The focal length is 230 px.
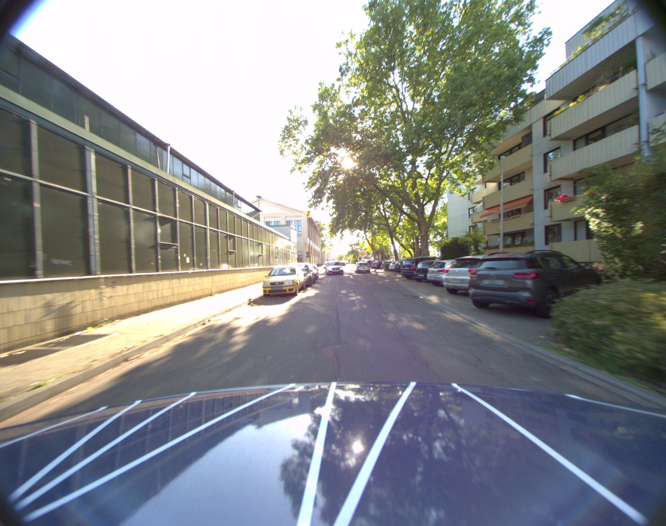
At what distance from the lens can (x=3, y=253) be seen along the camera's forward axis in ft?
13.4

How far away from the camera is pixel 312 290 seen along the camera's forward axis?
14.0 metres

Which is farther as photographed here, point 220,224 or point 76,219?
point 220,224

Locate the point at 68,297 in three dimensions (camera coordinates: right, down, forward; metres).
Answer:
(-5.66, 0.67, 4.97)

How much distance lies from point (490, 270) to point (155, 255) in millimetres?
10117

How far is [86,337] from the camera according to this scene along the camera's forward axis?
517cm

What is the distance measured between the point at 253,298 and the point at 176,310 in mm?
3166

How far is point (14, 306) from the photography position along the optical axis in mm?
4150

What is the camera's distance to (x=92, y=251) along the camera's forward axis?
5.57m

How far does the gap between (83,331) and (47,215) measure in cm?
256

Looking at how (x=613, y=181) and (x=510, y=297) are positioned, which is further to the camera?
(x=613, y=181)

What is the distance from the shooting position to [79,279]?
5.29m

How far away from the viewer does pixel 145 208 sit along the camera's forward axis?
7.17 m

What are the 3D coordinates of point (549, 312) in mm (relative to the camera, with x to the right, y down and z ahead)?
(5072, 1111, 5512)

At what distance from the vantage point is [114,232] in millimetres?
6110

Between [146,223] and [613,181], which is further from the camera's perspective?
[613,181]

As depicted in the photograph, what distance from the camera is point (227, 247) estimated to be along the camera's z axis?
12394 mm

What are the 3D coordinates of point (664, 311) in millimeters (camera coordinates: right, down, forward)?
(5036, 704, 3572)

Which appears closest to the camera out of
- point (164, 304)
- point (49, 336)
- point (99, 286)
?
point (49, 336)

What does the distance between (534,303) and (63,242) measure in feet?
35.0

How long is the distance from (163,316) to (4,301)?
3.42m

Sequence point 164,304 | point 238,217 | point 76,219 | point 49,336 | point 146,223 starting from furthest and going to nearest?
point 238,217 > point 164,304 > point 146,223 > point 76,219 > point 49,336

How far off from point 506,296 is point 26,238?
34.0 ft
